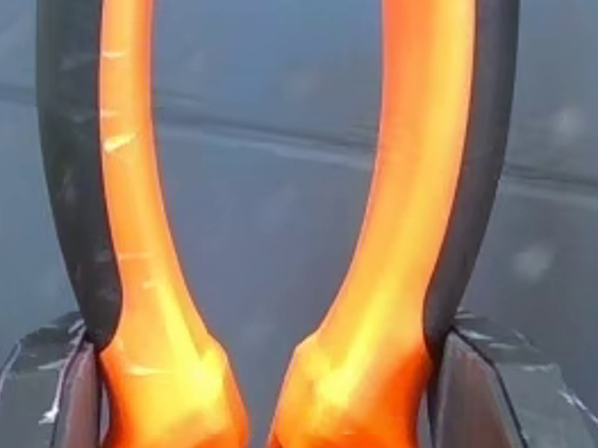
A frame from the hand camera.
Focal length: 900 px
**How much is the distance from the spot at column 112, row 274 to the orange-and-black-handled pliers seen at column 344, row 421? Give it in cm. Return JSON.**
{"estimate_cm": 3.7}

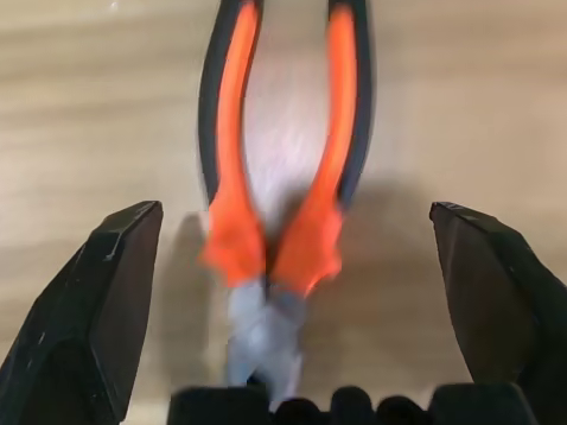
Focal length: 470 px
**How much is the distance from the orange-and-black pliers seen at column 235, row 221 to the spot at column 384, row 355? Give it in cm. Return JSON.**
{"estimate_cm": 6.5}

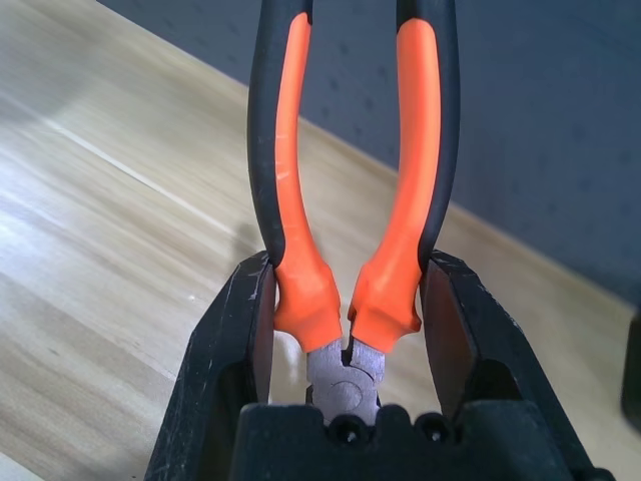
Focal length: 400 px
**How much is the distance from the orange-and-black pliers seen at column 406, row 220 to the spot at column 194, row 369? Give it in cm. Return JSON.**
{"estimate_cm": 6.6}

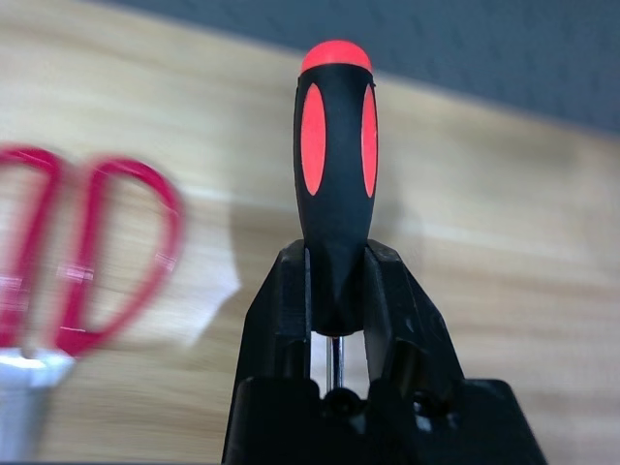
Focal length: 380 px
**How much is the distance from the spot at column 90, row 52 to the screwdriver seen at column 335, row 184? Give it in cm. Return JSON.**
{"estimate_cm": 16.7}

